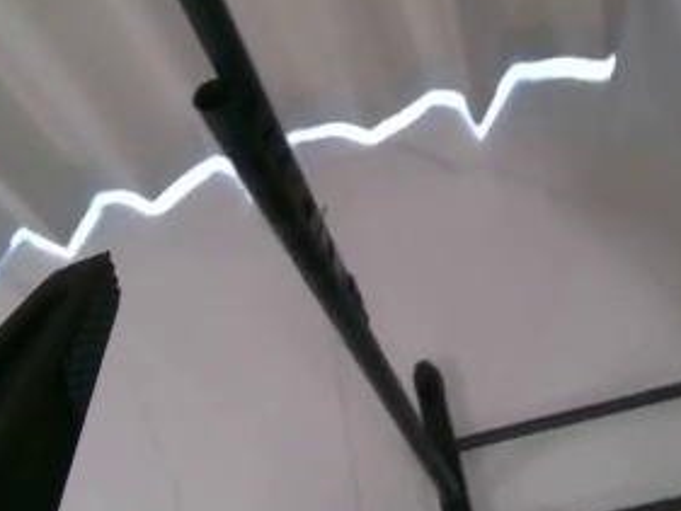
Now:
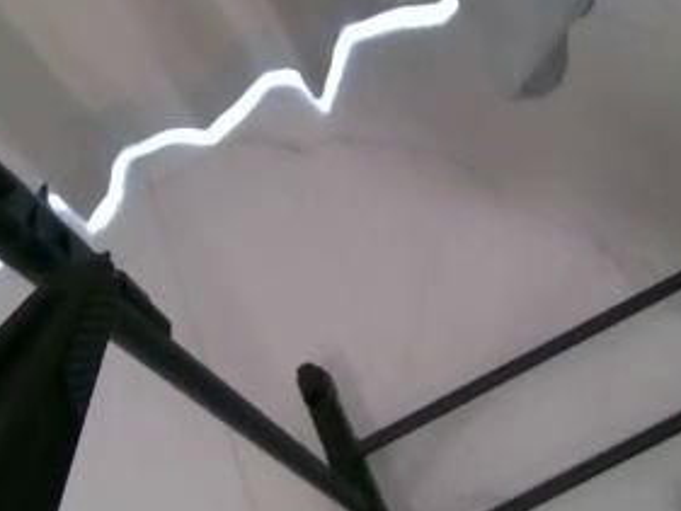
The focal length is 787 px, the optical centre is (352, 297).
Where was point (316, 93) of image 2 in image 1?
[476, 119]
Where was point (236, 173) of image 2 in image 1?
[390, 175]
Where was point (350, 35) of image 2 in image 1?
[516, 73]
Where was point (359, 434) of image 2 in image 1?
[459, 433]
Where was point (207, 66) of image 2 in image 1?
[385, 76]
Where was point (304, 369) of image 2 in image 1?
[421, 365]
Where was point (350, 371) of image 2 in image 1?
[459, 377]
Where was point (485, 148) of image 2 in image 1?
[621, 205]
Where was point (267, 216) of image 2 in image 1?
[411, 221]
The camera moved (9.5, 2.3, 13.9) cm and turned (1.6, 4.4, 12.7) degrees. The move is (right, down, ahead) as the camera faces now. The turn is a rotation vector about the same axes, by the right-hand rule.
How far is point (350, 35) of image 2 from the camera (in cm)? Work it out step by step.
Same point in image 1: (516, 73)
Lens distortion: small
Corrected for the turn = (516, 73) rotated by (-1.6, -4.4, -12.7) degrees = (404, 75)
Disparity in x = 404 - 350 = 54 px
Pixels from centre = 404 - 352 = 52 px
Depth = (focal length × move right - pixels from centre × move ahead) / disparity = (787 × 9.5 - 52 × 13.9) / 54 = (7476.5 - 722.8) / 54 = 6753.7 / 54 = 125.1 cm
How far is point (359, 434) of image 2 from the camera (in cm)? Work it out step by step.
Same point in image 1: (459, 433)
Lens distortion: small
Corrected for the turn = (459, 433) rotated by (-1.6, -4.4, -12.7) degrees = (428, 434)
Disparity in x = 428 - 359 = 69 px
Pixels from centre = 428 - 352 = 76 px
Depth = (focal length × move right - pixels from centre × move ahead) / disparity = (787 × 9.5 - 76 × 13.9) / 69 = (7476.5 - 1056.4) / 69 = 6420.1 / 69 = 93.0 cm
